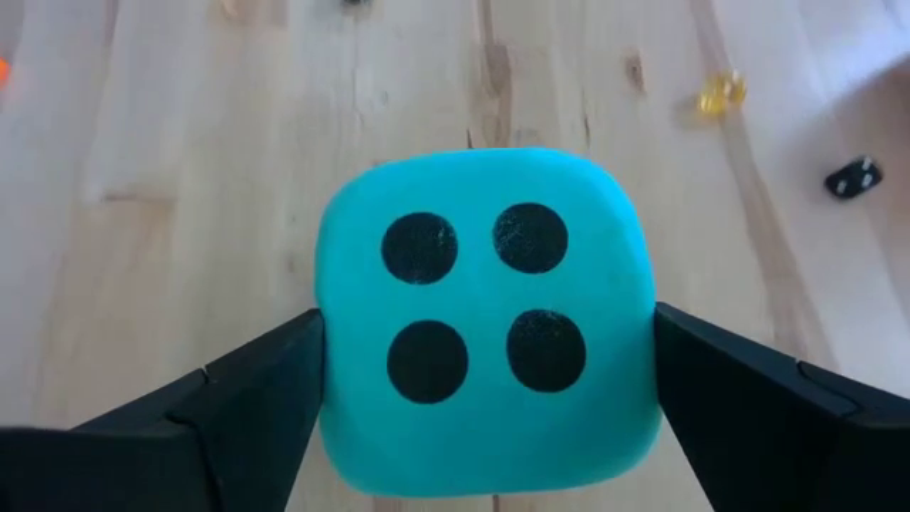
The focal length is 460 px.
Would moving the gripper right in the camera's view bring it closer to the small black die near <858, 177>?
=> yes
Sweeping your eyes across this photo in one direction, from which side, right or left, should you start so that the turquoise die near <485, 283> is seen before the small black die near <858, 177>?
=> left
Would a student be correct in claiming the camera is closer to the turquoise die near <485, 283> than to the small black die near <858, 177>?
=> yes
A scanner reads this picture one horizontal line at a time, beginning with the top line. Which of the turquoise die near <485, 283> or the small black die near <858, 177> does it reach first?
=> the small black die
